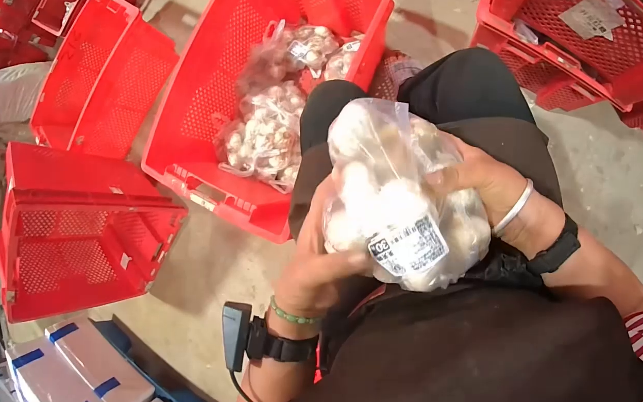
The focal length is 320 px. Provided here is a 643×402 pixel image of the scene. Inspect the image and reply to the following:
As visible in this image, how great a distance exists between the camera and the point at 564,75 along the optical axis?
51.5 centimetres

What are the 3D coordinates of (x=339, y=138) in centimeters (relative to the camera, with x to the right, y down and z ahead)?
(1.6, -5.7, 28.3)

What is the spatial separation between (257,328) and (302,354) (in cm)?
5.5

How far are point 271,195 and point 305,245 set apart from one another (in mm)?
574

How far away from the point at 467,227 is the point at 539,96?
73.9 centimetres

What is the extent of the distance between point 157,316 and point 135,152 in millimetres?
621

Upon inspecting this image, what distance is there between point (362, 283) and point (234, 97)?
2.422 feet

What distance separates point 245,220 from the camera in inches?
24.30

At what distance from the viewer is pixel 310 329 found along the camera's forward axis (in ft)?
0.999

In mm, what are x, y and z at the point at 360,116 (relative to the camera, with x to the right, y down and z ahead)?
(34, -75, 270)

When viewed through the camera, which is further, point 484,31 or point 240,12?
point 240,12

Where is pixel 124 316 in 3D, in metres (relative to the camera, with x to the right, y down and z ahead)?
(-0.830, 0.483, 1.070)

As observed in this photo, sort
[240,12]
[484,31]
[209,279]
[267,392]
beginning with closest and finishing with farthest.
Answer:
[267,392]
[484,31]
[240,12]
[209,279]

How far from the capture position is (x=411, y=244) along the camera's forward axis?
237 millimetres

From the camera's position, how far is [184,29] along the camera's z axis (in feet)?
3.230

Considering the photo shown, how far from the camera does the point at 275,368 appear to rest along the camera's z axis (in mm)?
289

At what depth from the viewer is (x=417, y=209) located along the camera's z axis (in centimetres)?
23.8

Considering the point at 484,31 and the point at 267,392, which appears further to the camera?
the point at 484,31

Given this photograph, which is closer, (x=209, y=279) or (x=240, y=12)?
(x=240, y=12)

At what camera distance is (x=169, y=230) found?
982 mm

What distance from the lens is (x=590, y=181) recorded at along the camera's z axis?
27.71 inches

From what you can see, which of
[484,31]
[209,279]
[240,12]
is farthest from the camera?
[209,279]

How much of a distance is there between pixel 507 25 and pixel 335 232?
21.96 inches
